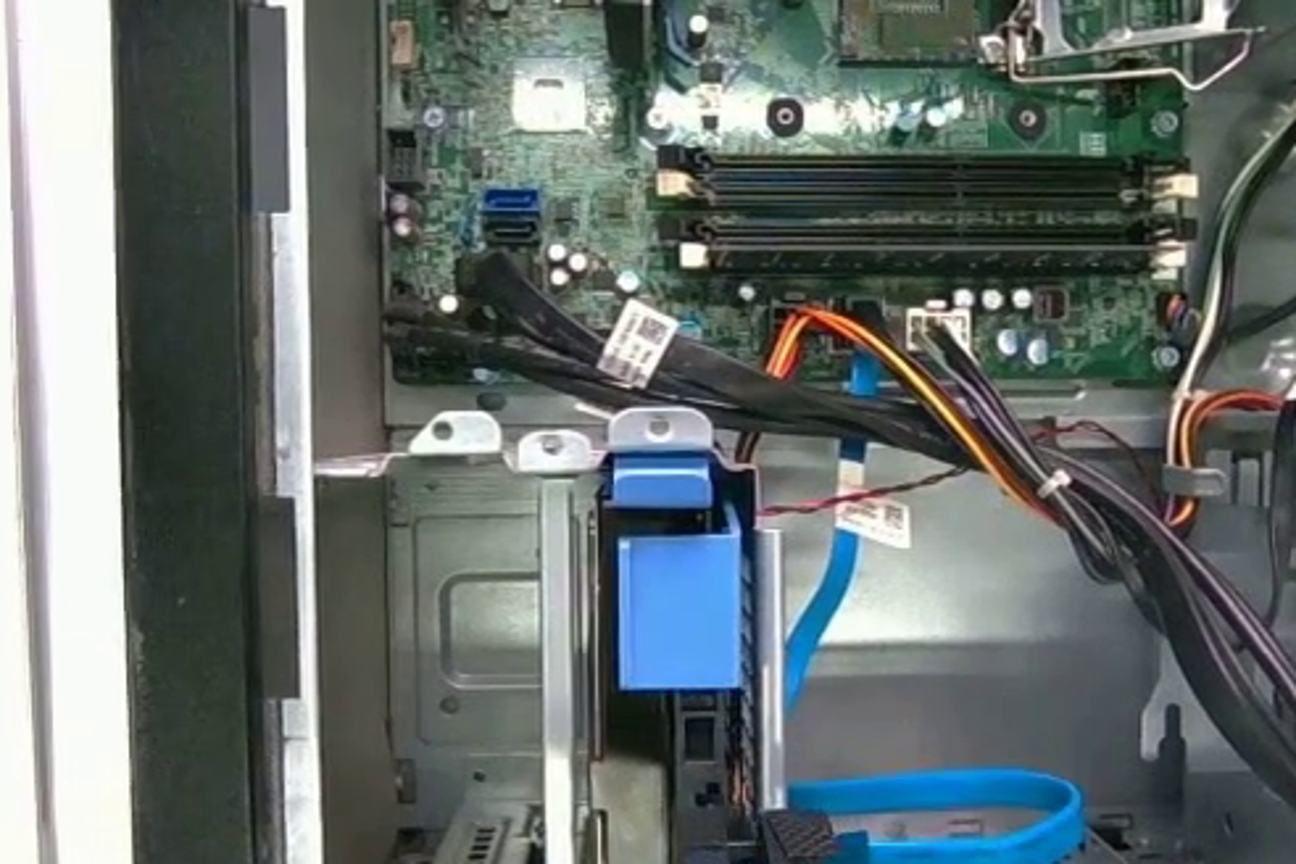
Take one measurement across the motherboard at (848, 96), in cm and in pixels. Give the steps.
Real span ≈ 24.6 cm
Opposite edges: (385, 96), (1184, 96)
Span in pixels = 1184 - 385 = 799 px
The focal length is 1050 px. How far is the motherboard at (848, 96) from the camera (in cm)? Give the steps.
Depth = focal length · real span / span in pixels = 1050 · 24.6 / 799 = 32.3 cm
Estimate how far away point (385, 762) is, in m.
0.31
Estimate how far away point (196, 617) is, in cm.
15.9
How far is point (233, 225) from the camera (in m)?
0.16
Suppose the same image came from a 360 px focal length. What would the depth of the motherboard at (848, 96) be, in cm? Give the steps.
Depth = focal length · real span / span in pixels = 360 · 24.6 / 799 = 11.1 cm
